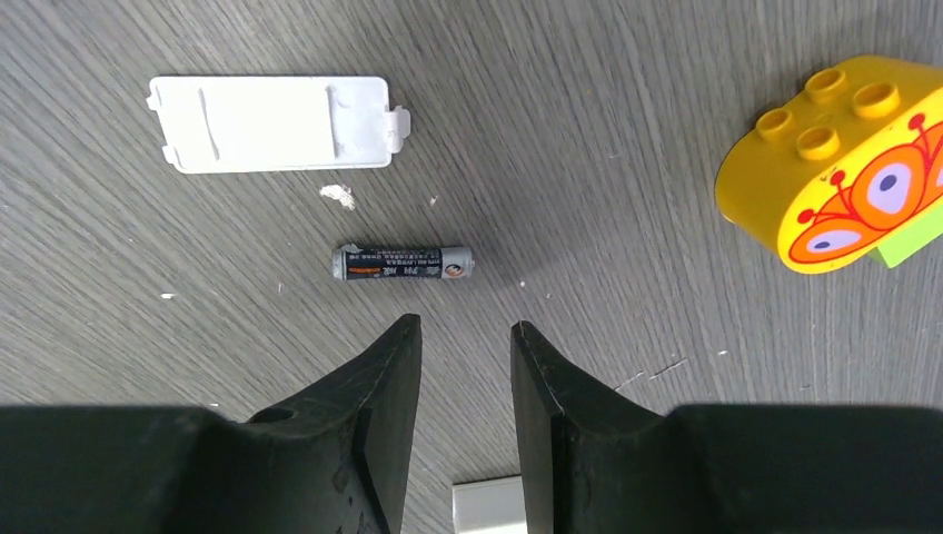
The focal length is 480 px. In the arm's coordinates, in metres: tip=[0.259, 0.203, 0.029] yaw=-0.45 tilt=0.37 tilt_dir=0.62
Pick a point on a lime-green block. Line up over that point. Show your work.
Lime-green block: at (912, 238)
Going straight down, the gripper lands at: (456, 291)
Offset right in the image ≈ 0.143 m
Offset up in the image ≈ 0.022 m
Image right, in the arm's axes = (cos(yaw), sin(yaw)) = (cos(-0.45), sin(-0.45)) = (0.900, -0.435)
Image up, in the arm's axes = (-sin(yaw), cos(yaw)) = (0.435, 0.900)
Move = offset right · image right + offset up · image up = 0.143 · (0.900, -0.435) + 0.022 · (0.435, 0.900) = (0.138, -0.042) m
Target = tip + move = (0.259, 0.203) + (0.138, -0.042) = (0.397, 0.161) m
Distance to move = √(0.138² + (-0.042)²) = 0.144 m
Already lined up (within 0.02 m)? 0.144 ≥ 0.02, so no
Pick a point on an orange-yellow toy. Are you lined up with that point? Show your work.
Orange-yellow toy: at (830, 178)
Going straight down, the gripper lands at: (456, 291)
Offset right in the image ≈ 0.095 m
Offset up in the image ≈ 0.048 m
Image right, in the arm's axes = (cos(yaw), sin(yaw)) = (cos(-0.45), sin(-0.45)) = (0.900, -0.435)
Image up, in the arm's axes = (-sin(yaw), cos(yaw)) = (0.435, 0.900)
Move = offset right · image right + offset up · image up = 0.095 · (0.900, -0.435) + 0.048 · (0.435, 0.900) = (0.106, 0.002) m
Target = tip + move = (0.259, 0.203) + (0.106, 0.002) = (0.365, 0.205) m
Distance to move = √(0.106² + 0.002²) = 0.106 m
Lined up (within 0.02 m)? 0.106 ≥ 0.02, so no
